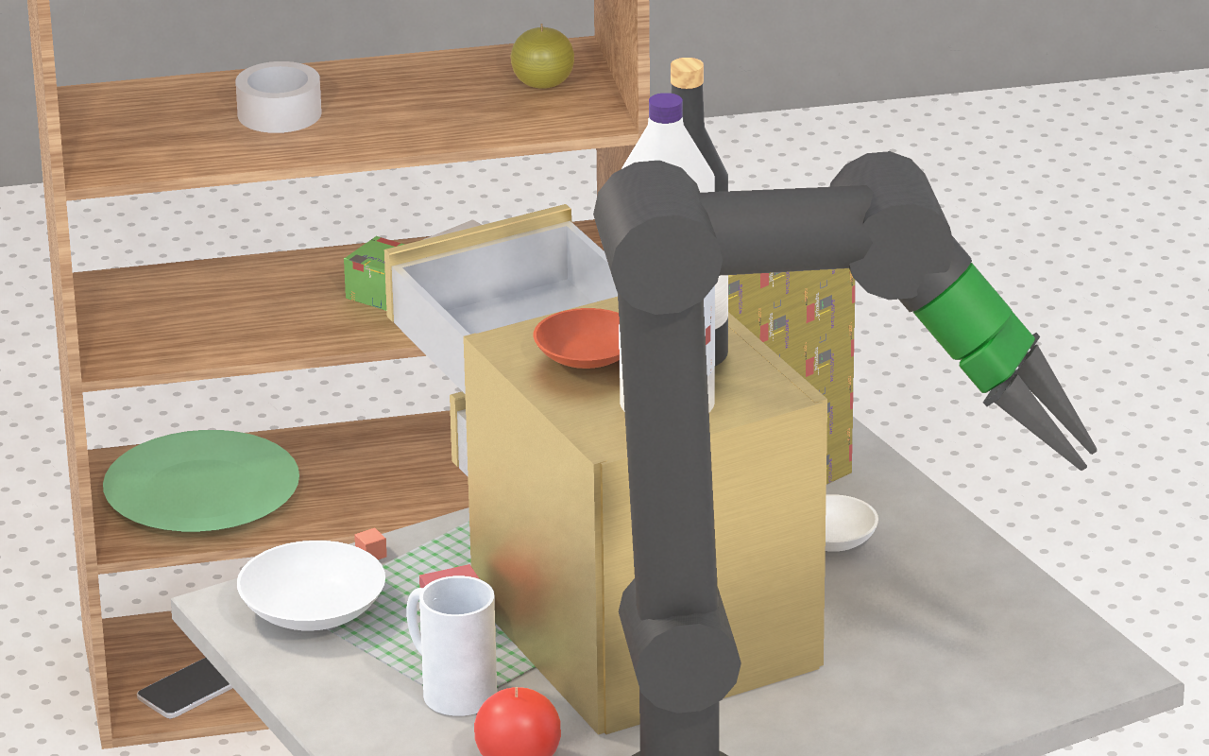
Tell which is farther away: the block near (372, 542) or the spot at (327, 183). spot at (327, 183)
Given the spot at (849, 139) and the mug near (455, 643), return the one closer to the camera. mug near (455, 643)
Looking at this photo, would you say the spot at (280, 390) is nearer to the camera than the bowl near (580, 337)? No
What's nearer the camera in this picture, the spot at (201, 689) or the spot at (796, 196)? spot at (796, 196)
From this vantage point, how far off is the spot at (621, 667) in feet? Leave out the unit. 13.1
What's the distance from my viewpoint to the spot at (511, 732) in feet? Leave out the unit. 12.9
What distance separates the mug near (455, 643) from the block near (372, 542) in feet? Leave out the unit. 1.0
